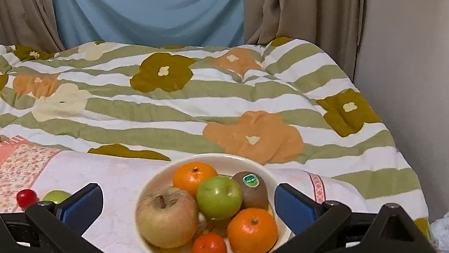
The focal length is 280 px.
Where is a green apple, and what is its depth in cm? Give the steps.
Position in the image: (218, 194)
Opposite edges: (196, 197), (242, 197)
Apparent span = 242 − 196 = 46 px
Real span ≈ 5.2 cm
Distance = focal length × real span / apparent span = 280 × 5.2 / 46 = 31.7 cm
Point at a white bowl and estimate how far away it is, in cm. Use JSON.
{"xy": [226, 164], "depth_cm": 40.6}
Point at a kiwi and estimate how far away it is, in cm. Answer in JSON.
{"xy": [253, 188], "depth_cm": 33.9}
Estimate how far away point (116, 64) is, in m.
1.190
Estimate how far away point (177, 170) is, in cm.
37.3
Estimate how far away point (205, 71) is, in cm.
99.2
